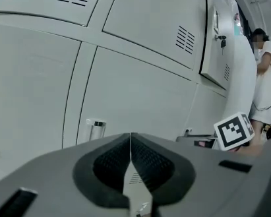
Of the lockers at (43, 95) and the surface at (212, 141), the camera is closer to the lockers at (43, 95).
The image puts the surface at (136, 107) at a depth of 227 millimetres.
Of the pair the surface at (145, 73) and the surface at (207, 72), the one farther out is the surface at (207, 72).
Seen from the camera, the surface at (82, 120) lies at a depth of 194 millimetres.
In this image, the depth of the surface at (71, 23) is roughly 118 millimetres.
